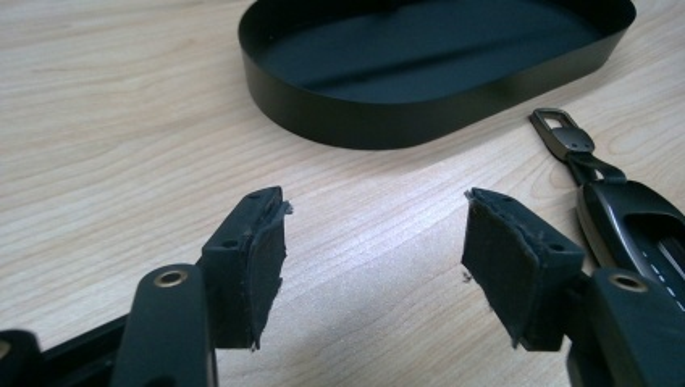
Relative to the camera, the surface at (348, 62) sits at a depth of 240 mm.
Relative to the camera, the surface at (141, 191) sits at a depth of 165 mm.
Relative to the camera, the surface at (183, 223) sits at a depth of 155 mm.
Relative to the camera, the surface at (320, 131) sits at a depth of 185 mm.
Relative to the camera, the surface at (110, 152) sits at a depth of 180 mm.
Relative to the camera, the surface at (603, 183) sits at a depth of 159 mm.
